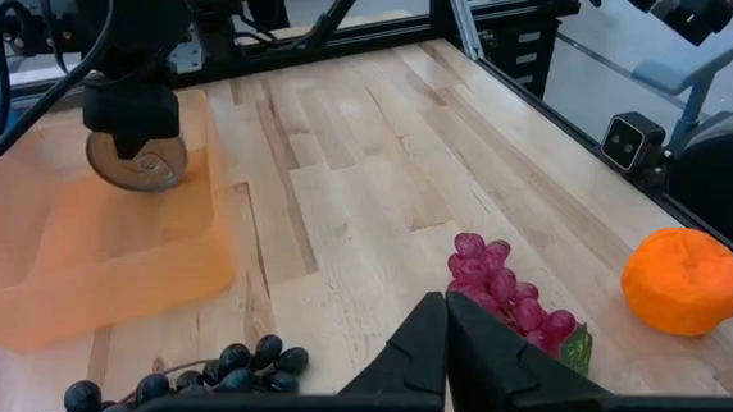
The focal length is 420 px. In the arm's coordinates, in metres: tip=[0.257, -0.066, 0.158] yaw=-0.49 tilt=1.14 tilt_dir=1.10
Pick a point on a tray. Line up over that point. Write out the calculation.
Tray: at (71, 274)
Where the gripper would land: below the picture
Gap right in the picture ≈ -0.238 m
Gap up in the picture ≈ 0.111 m
Picture right, in the arm's axes = (cos(yaw), sin(yaw)) = (cos(-0.49), sin(-0.49)) = (0.882, -0.471)
Picture up, in the arm's axes = (-sin(yaw), cos(yaw)) = (0.471, 0.882)
Move = gap right × picture right + gap up × picture up = -0.238 × (0.882, -0.471) + 0.111 × (0.471, 0.882) = (-0.158, 0.210) m
Target = tip + move = (0.257, -0.066) + (-0.158, 0.210) = (0.099, 0.144) m
Distance to move = √((-0.158)² + 0.210²) = 0.263 m
Lined up to begin with (within 0.02 m)? 0.263 ≥ 0.02, so no
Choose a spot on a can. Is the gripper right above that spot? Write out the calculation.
Can: at (136, 159)
Where the gripper would land: below the picture
Gap right in the picture ≈ -0.287 m
Gap up in the picture ≈ 0.280 m
Picture right, in the arm's axes = (cos(yaw), sin(yaw)) = (cos(-0.49), sin(-0.49)) = (0.882, -0.471)
Picture up, in the arm's axes = (-sin(yaw), cos(yaw)) = (0.471, 0.882)
Move = gap right × picture right + gap up × picture up = -0.287 × (0.882, -0.471) + 0.280 × (0.471, 0.882) = (-0.121, 0.382) m
Target = tip + move = (0.257, -0.066) + (-0.121, 0.382) = (0.136, 0.316) m
Distance to move = √((-0.121)² + 0.382²) = 0.401 m
Lined up (within 0.02 m)? 0.401 ≥ 0.02, so no
